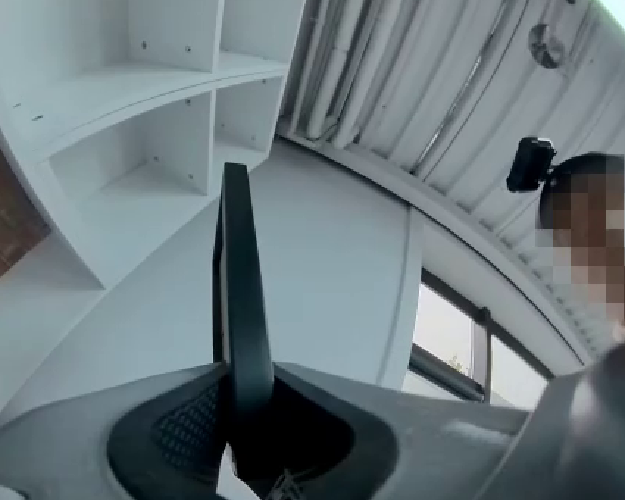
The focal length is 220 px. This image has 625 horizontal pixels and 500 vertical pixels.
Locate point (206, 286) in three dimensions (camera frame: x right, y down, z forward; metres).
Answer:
(-0.368, 0.129, 0.712)

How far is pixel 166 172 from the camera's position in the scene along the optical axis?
1.605 ft

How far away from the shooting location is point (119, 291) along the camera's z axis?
0.56 meters

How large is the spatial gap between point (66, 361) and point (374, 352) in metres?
1.06

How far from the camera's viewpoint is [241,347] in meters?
0.09

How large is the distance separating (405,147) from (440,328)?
1286 mm

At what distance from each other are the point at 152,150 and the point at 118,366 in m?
0.64

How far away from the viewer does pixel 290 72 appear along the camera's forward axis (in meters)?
1.10

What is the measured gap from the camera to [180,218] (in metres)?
0.44

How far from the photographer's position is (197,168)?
0.45m

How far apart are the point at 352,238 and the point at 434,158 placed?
89.2 centimetres

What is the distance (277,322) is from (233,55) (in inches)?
32.41

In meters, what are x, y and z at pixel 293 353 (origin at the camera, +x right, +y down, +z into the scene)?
(-0.052, 0.346, 0.701)

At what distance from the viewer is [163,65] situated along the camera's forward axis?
27.7 centimetres

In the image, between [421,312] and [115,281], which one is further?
[421,312]

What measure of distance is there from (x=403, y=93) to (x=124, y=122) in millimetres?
1531

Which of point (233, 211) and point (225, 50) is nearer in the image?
point (233, 211)

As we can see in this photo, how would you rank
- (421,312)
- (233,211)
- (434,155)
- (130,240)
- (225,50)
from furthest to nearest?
(421,312) > (434,155) > (225,50) > (130,240) > (233,211)

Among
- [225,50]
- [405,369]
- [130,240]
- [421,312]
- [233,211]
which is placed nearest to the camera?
[233,211]

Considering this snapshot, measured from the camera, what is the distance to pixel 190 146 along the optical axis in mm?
412

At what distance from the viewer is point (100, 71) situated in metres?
0.22

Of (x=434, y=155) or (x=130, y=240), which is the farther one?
(x=434, y=155)

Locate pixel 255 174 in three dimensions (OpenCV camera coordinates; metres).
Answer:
(-0.310, -0.432, 1.185)
